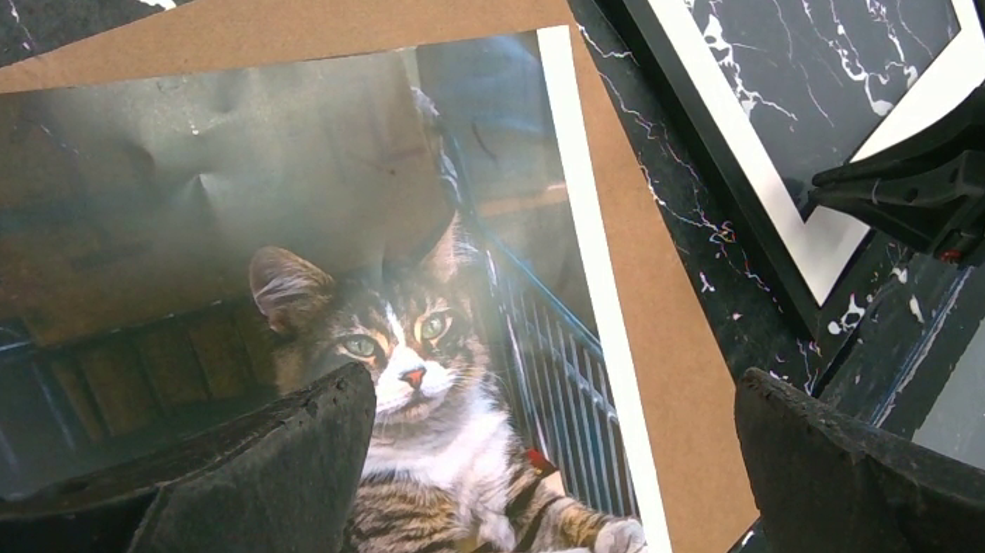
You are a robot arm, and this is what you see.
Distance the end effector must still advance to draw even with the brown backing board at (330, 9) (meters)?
Roughly 0.178 meters.
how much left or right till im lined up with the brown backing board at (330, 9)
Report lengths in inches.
3.8 inches to the left, roughly.
